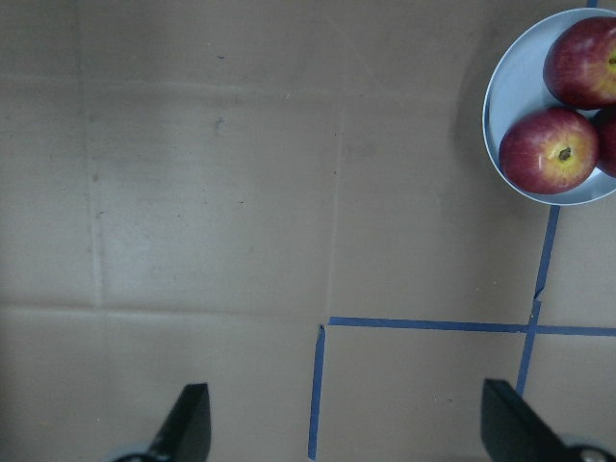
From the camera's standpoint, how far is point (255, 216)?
46.5 centimetres

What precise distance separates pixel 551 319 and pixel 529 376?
0.07m

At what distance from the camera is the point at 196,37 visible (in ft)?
1.38

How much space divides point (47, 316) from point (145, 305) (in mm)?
109

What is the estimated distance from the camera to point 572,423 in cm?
54.0

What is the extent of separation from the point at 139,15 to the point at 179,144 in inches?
4.81

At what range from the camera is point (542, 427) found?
114 millimetres

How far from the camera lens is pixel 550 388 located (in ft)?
1.73

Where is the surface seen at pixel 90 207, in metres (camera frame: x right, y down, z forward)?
(-0.225, -0.026, 0.459)

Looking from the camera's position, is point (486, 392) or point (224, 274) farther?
point (224, 274)

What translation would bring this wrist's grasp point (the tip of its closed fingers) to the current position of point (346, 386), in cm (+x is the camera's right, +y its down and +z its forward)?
(3.0, 12.1, 35.8)

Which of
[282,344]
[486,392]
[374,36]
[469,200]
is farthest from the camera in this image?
[282,344]

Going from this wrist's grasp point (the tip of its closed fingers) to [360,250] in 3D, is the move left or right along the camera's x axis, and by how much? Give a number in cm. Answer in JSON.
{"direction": "right", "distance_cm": 4.2}

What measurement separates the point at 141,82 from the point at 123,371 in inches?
12.45

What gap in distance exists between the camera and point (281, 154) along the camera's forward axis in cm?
45.0

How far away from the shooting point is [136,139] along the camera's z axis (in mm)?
443

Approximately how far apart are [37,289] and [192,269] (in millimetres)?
169

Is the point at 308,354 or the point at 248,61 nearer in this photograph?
the point at 248,61

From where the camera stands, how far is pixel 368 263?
480 mm

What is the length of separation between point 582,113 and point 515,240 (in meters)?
0.14

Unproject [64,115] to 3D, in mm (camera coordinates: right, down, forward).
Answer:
(-239, -114, 436)

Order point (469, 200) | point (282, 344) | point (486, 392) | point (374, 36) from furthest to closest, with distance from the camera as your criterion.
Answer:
point (282, 344) > point (469, 200) > point (374, 36) > point (486, 392)

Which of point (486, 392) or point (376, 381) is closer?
point (486, 392)

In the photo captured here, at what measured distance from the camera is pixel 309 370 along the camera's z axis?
0.51 metres

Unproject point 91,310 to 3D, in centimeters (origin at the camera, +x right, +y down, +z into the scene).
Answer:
(-23.7, 8.5, 48.8)

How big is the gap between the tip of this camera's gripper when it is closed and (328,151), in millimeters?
321

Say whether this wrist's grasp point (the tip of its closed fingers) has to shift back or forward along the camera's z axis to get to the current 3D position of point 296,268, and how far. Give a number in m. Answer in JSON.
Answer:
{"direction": "forward", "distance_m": 0.320}
